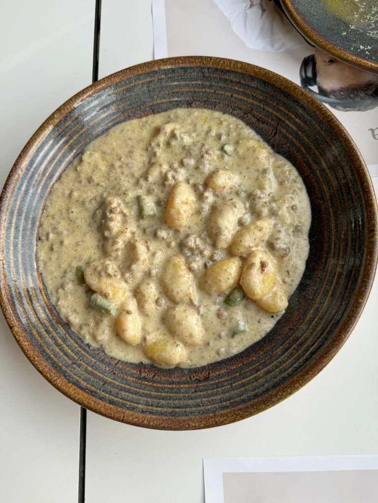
What's the z-distance of the surface at (104, 213) from the camera, in cm?
46.2 cm
Let me check the distance from the surface at (104, 213) to the golden gnocchi dumpling at pixel (129, 321). Use cm.
8.0 cm
How far back from the lens is the golden gnocchi dumpling at pixel (129, 321), in cm?
43.8 cm
I'm wondering how far the surface at (152, 381) is from the surface at (377, 353). Use cm.
16.0 cm
Give me the depth of the surface at (152, 381). Use cm.
44.1 cm
Tell me how far into the scene the surface at (377, 353) sits, measured from the camera. Use cm.
46.6 cm
Compute the depth of the surface at (263, 365) in camera coordinates. Use cm.
43.6 cm
